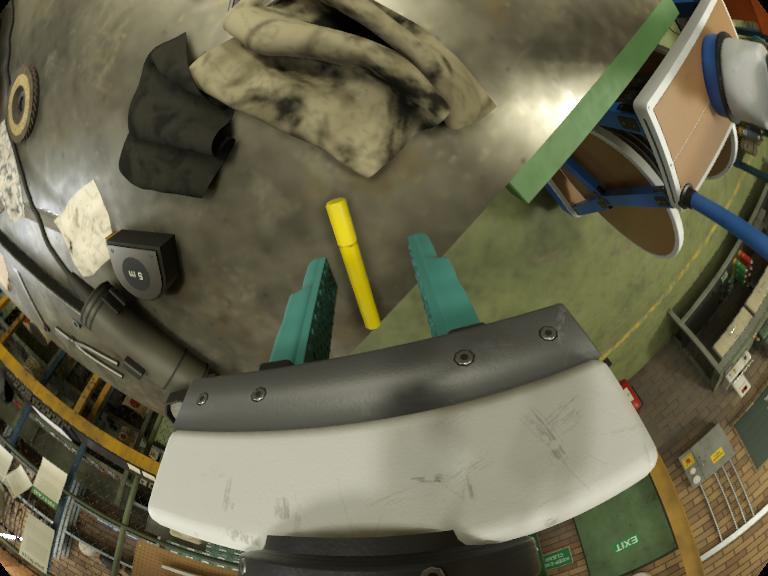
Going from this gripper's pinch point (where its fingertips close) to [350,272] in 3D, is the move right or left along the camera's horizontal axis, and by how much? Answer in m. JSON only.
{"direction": "left", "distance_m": 0.022}

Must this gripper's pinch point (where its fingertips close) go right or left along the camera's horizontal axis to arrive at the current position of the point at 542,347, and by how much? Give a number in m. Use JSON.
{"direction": "right", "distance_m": 0.042}

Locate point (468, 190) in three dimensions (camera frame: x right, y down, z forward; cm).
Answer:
(7.1, -8.2, 22.3)

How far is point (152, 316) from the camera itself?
0.908ft

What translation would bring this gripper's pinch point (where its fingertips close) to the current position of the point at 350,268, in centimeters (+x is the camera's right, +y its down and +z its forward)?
(-2.2, -0.3, 9.0)

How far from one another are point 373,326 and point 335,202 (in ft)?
0.42

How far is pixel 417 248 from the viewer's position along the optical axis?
5.14 inches

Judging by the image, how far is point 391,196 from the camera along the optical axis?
223 millimetres

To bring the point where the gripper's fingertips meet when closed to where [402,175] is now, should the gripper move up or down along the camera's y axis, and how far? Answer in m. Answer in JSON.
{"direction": "up", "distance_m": 0.075}

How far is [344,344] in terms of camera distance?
1.029 feet

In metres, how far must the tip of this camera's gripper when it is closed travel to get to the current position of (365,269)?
0.11

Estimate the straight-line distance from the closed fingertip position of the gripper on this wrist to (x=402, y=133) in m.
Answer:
0.11

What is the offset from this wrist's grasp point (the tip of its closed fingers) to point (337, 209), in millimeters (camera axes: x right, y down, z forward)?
(-29, -46, 59)

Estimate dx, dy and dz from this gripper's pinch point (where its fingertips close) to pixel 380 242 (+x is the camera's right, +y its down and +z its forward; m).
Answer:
(0.004, -0.026, 0.095)

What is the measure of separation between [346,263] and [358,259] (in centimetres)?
1.1

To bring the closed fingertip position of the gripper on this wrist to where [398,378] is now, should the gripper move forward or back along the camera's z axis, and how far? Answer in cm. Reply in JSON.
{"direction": "back", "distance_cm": 9.3}

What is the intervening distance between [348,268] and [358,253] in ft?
0.05

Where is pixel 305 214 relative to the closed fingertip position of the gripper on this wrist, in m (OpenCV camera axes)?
(-0.059, -0.048, 0.075)

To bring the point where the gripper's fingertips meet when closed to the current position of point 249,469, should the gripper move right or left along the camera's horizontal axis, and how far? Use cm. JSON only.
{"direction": "left", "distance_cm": 2.0}

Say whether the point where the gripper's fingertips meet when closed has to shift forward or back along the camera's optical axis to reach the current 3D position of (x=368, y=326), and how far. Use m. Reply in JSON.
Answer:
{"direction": "forward", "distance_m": 0.130}
